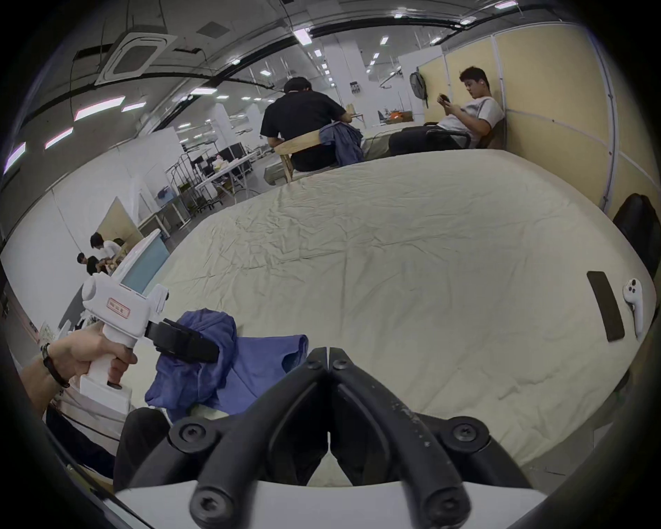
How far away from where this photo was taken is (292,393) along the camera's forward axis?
0.066 meters

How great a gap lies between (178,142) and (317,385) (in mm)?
7570

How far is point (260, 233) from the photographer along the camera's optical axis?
0.644 meters

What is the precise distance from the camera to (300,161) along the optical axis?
1.266 metres

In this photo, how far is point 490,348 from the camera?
0.626ft

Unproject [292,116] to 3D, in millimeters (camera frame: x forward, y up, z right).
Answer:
(1015, 945, -246)

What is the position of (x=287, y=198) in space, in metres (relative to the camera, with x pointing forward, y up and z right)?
(0.828, 0.292, -0.188)

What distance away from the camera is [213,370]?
250 mm

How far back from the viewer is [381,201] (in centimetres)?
55.5

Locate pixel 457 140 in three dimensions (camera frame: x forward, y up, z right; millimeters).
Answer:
(987, 852, 867)

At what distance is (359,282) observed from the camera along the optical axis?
35.4 cm

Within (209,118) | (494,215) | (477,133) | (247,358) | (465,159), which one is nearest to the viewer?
(247,358)

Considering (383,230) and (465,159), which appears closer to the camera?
(383,230)

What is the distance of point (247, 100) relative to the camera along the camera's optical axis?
200.63 inches

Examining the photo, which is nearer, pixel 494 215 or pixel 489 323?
pixel 489 323

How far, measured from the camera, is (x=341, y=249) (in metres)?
0.442

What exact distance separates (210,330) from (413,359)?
31.8cm

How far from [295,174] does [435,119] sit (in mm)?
2263

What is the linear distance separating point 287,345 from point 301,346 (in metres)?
0.021

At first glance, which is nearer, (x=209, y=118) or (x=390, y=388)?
(x=390, y=388)

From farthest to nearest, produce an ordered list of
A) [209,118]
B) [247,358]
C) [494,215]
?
[209,118] > [494,215] > [247,358]

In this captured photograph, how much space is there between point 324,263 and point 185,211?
5311 millimetres

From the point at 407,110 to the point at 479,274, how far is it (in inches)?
272.21
